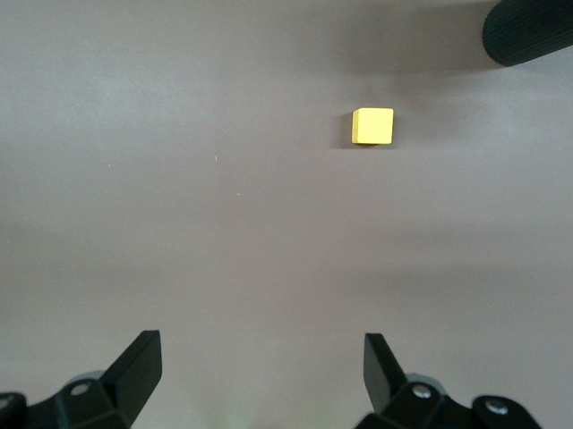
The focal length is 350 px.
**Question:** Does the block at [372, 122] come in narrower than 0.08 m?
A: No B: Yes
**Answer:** B: Yes

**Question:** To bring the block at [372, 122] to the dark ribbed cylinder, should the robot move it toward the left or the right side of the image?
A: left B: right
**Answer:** B: right

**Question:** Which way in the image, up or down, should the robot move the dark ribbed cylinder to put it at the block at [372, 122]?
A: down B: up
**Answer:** A: down

